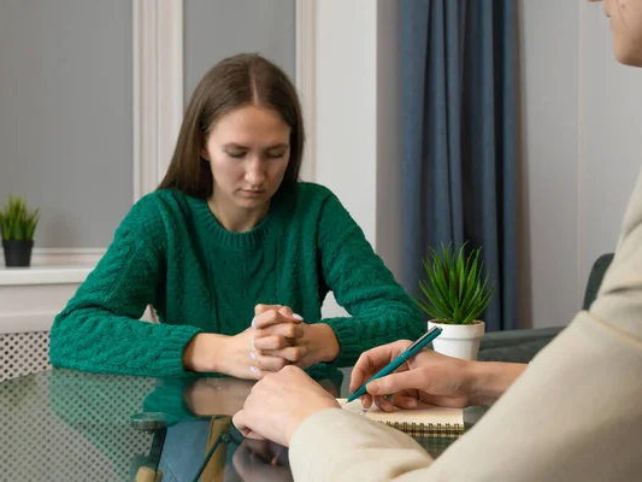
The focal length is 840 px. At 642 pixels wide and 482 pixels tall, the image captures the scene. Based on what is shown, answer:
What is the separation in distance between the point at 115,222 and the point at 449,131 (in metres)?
1.33

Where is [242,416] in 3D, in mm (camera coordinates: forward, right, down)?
(914, -85, 191)

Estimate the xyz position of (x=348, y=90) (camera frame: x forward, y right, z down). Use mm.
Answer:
(3274, 108, -585)

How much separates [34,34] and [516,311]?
2.15m

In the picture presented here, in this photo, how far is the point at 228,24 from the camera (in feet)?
10.8

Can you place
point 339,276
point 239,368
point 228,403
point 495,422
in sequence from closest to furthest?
point 495,422 → point 228,403 → point 239,368 → point 339,276

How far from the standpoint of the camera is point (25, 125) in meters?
2.97

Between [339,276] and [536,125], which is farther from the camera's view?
[536,125]

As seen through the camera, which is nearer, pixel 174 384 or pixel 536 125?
pixel 174 384

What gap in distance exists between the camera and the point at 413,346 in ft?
3.55

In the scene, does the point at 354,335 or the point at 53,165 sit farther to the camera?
the point at 53,165

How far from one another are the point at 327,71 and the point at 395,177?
1.70 feet

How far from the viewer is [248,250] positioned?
6.10 feet

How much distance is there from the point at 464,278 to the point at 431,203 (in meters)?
1.55

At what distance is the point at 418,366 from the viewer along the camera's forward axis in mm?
1083

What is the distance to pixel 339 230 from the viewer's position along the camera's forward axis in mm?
1903

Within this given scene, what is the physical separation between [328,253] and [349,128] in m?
1.45

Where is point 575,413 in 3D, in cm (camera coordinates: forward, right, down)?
(47, 14, 10)

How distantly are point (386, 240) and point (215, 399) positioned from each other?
84.4 inches

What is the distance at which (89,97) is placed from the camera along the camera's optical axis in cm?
307

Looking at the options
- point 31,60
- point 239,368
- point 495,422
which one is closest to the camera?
point 495,422

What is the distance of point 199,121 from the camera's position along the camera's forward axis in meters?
1.82

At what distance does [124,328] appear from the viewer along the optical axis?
150 cm
